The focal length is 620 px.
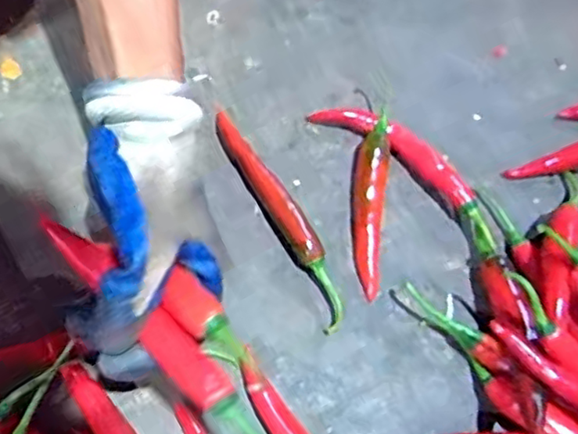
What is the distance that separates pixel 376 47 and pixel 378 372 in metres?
0.24

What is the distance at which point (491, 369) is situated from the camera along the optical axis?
15.02 inches

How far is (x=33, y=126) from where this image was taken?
16.55 inches

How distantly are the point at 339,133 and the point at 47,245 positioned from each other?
216 mm

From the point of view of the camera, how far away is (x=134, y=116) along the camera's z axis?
0.978 feet

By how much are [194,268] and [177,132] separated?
6.8cm

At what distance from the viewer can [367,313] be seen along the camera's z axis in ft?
1.31

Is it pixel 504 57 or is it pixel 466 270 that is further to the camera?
pixel 504 57

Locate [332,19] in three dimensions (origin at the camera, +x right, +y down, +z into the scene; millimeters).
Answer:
(31, -149, 486)

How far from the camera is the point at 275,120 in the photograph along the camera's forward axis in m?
0.45

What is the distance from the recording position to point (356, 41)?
0.48m

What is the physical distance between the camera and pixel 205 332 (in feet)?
0.93

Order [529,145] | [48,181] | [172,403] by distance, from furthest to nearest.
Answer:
1. [529,145]
2. [48,181]
3. [172,403]

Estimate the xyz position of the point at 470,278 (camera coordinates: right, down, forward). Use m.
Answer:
(0.116, 0.041, 0.415)

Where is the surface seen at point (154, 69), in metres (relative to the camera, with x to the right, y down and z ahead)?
(-0.066, -0.071, 0.300)

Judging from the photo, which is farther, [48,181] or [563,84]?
[563,84]

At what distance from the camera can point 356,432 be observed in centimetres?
37.3

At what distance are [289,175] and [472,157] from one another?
13.0 cm

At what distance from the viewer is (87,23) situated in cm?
31.2

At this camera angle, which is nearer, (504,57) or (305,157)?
(305,157)

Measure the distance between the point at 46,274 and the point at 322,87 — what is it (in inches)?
9.32

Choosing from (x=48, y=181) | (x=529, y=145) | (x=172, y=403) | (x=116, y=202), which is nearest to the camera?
(x=116, y=202)

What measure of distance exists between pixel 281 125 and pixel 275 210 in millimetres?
75
